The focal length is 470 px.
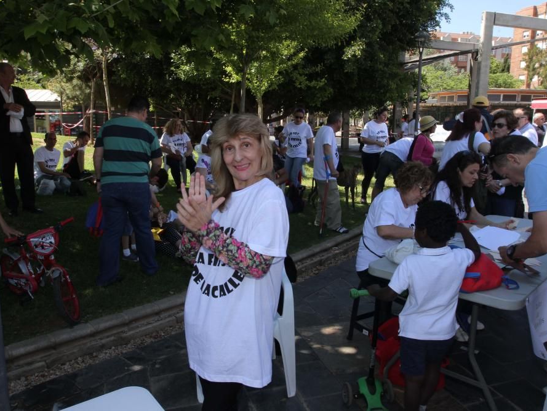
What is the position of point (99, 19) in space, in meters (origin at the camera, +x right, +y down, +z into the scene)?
(-1.53, -1.64, 4.10)

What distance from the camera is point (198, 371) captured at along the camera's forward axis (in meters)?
1.99

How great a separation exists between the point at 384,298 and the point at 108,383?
206cm

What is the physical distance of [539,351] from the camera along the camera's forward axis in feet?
10.9

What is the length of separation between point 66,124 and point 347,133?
48.7 feet

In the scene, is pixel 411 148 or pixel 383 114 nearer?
pixel 411 148

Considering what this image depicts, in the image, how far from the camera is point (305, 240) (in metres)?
6.79

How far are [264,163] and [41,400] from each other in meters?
2.37

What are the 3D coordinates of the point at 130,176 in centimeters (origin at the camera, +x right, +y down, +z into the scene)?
(-137, -28, 447)

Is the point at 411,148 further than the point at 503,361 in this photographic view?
Yes

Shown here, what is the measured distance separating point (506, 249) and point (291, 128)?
19.2 ft

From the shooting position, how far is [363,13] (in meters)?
15.1

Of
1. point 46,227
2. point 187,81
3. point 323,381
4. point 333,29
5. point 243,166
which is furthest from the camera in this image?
point 187,81

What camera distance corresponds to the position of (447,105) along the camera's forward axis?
4442cm

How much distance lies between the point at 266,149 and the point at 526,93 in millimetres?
58381

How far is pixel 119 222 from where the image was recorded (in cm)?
453

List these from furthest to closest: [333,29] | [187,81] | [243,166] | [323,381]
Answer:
[187,81] → [333,29] → [323,381] → [243,166]

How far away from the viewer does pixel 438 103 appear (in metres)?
60.0

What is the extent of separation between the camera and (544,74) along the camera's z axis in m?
48.9

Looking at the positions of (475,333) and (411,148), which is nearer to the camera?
(475,333)

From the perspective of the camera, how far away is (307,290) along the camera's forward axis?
5.25 m

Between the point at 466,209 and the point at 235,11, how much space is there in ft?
10.4

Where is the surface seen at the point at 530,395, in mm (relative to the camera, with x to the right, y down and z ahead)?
(1747, 1295, 3235)
